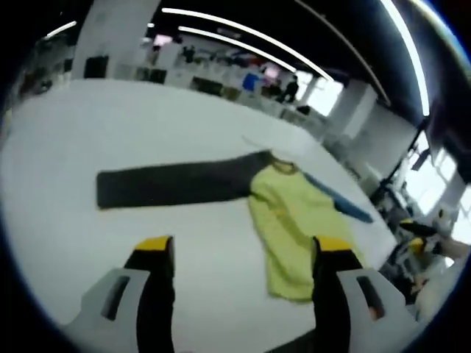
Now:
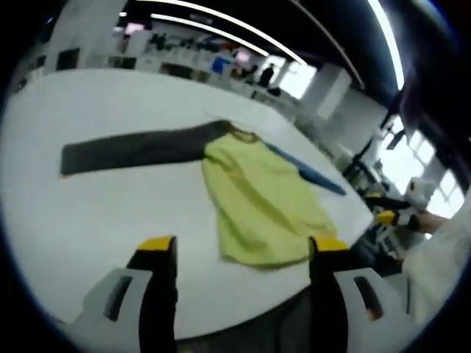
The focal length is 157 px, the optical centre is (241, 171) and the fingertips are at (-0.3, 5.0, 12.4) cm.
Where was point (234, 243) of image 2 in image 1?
[280, 280]
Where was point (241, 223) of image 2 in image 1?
[285, 260]
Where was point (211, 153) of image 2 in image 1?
[257, 189]
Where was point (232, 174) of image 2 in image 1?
[277, 211]
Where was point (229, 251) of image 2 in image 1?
[275, 287]
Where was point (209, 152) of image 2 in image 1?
[254, 188]
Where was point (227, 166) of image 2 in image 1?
[272, 203]
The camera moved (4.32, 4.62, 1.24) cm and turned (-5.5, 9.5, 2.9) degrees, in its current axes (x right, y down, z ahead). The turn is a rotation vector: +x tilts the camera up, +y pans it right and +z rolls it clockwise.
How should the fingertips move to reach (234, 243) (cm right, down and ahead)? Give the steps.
In image 1: (280, 280)
Lens distortion: too large to triangulate
Estimated depth ≈ 20.7 cm
Right of the camera ≈ -1.0 cm
Down from the camera ≈ 10.2 cm
From the fingertips = (right, down, depth) - fingertips = (-1.0, 10.2, 20.7) - (-0.3, 5.0, 12.4) = (-0.7, 5.2, 8.3) cm
Would closing now pinch that exact spot? no
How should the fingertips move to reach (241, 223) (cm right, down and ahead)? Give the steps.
In image 1: (285, 260)
Lens distortion: too large to triangulate
Estimated depth ≈ 24.1 cm
Right of the camera ≈ -0.1 cm
Down from the camera ≈ 8.2 cm
From the fingertips = (right, down, depth) - fingertips = (-0.1, 8.2, 24.1) - (-0.3, 5.0, 12.4) = (0.2, 3.2, 11.7) cm
Would closing now pinch that exact spot? no
